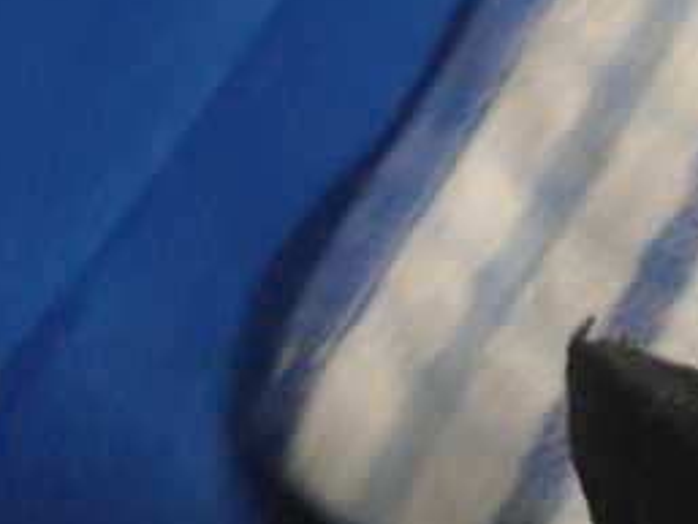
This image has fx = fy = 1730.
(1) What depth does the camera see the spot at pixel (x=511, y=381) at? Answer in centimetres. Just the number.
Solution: 14.9
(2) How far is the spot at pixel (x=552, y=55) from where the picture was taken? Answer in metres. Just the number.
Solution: 0.158
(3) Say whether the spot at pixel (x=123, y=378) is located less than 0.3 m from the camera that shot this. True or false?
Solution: True.
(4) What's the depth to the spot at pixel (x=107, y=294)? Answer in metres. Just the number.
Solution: 0.159
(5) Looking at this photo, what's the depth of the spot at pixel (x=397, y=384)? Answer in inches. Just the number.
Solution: 5.8
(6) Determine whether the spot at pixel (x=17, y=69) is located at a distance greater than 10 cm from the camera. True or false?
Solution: True.
